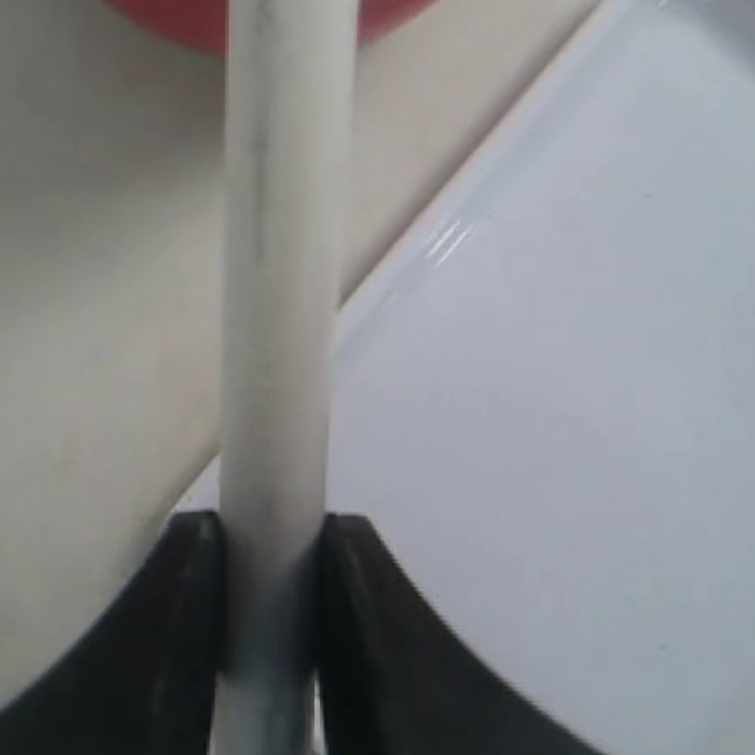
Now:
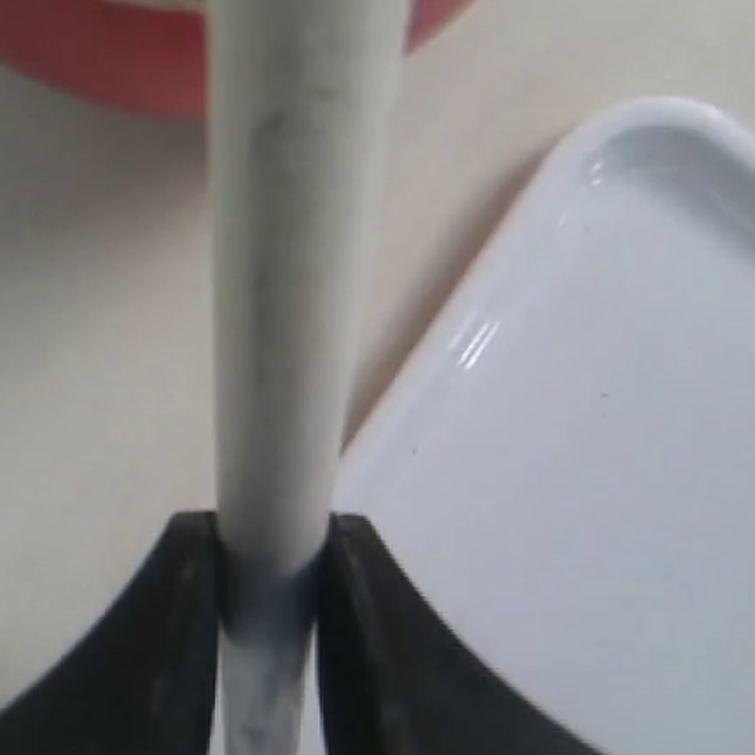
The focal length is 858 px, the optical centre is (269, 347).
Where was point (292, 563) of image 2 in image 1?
moved
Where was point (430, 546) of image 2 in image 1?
[427, 355]
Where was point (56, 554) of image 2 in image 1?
[118, 353]
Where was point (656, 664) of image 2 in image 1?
[621, 466]
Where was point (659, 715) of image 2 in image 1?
[625, 512]
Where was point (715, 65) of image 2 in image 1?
out of view
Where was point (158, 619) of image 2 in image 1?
on the gripper
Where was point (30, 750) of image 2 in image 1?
on the gripper
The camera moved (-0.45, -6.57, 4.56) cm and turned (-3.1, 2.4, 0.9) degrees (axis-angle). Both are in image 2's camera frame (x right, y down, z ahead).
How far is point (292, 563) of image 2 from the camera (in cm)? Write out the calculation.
Same point in image 1: it moved, so can't triangulate
Depth by eye ≈ 10.2 cm
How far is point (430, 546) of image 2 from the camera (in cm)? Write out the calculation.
Same point in image 1: (427, 355)
Lens distortion: small
Corrected for the turn = (427, 355) rotated by (3.1, -2.4, -0.9) degrees = (390, 306)
Parallax in y = 306 - 546 = -240 px
Pixels from centre = 306 - 347 = -41 px
Depth = (focal length * move down - pixels from centre * move ahead) / parallax = (858 * (-6.57) - (-41) * 4.56) / (-240) = (-5637.06 - (-186.96)) / (-240) = -5450.1 / (-240) = 22.7 cm
